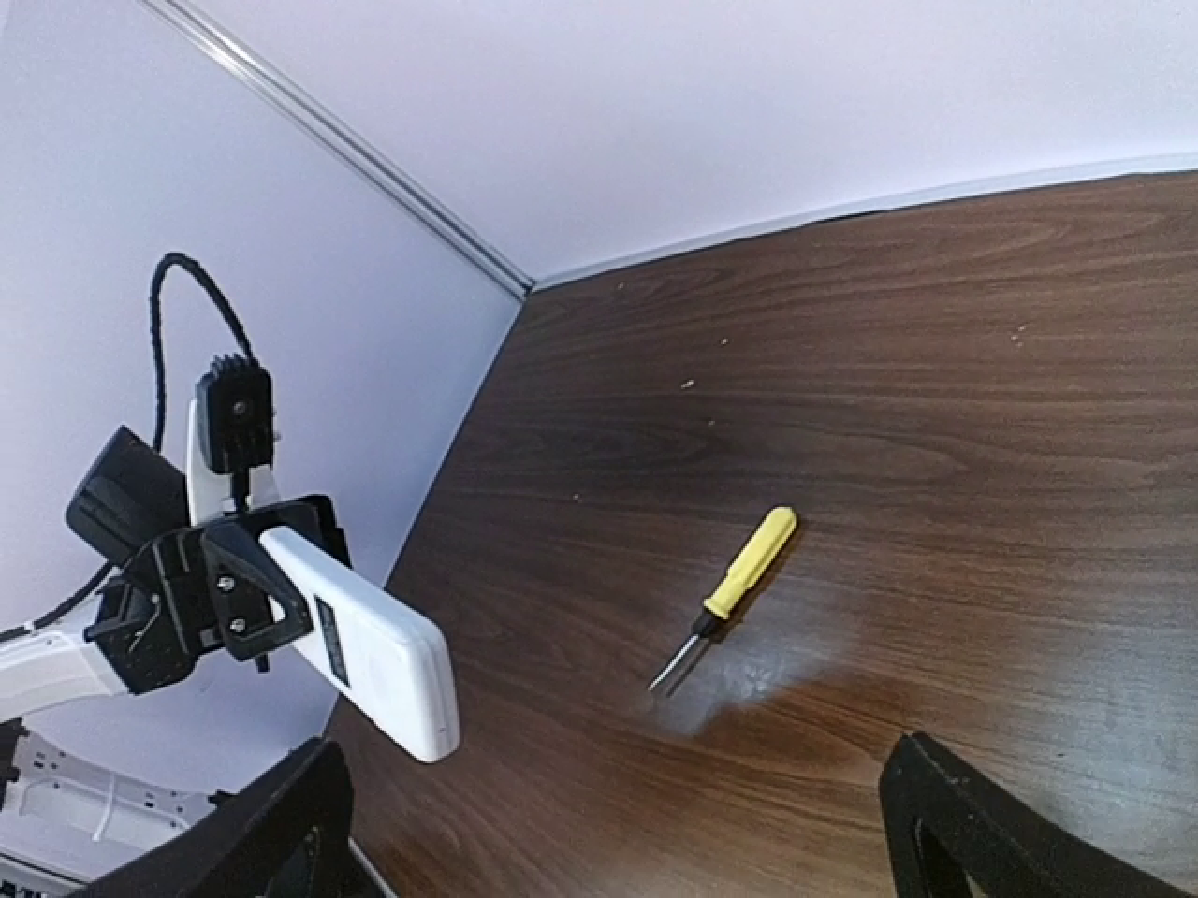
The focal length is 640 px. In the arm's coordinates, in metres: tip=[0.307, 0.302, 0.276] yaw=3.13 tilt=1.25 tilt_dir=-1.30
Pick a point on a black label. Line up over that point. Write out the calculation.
Black label: at (326, 612)
Going straight down, the gripper lands at: (963, 825)
Error right in the picture ≈ -0.144 m
Error up in the picture ≈ 0.078 m
Picture right, in the arm's axes = (cos(yaw), sin(yaw)) = (cos(3.13), sin(3.13)) = (-1.000, 0.012)
Picture up, in the arm's axes = (-sin(yaw), cos(yaw)) = (-0.012, -1.000)
Move = error right * picture right + error up * picture up = -0.144 * (-1.000, 0.012) + 0.078 * (-0.012, -1.000) = (0.143, -0.080) m
New position = tip + move = (0.307, 0.302) + (0.143, -0.080) = (0.450, 0.222) m
Length of the move = sqrt(0.143^2 + (-0.080)^2) = 0.164 m
Lined up before moving (within 0.02 m)? 0.164 >= 0.02, so no
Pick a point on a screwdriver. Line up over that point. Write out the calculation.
Screwdriver: at (762, 547)
Going straight down, the gripper lands at: (963, 825)
Error right in the picture ≈ -0.077 m
Error up in the picture ≈ 0.194 m
Picture right, in the arm's axes = (cos(yaw), sin(yaw)) = (cos(3.13), sin(3.13)) = (-1.000, 0.012)
Picture up, in the arm's axes = (-sin(yaw), cos(yaw)) = (-0.012, -1.000)
Move = error right * picture right + error up * picture up = -0.077 * (-1.000, 0.012) + 0.194 * (-0.012, -1.000) = (0.075, -0.195) m
New position = tip + move = (0.307, 0.302) + (0.075, -0.195) = (0.382, 0.107) m
Length of the move = sqrt(0.075^2 + (-0.195)^2) = 0.209 m
Lined up before moving (within 0.02 m)? 0.209 >= 0.02, so no
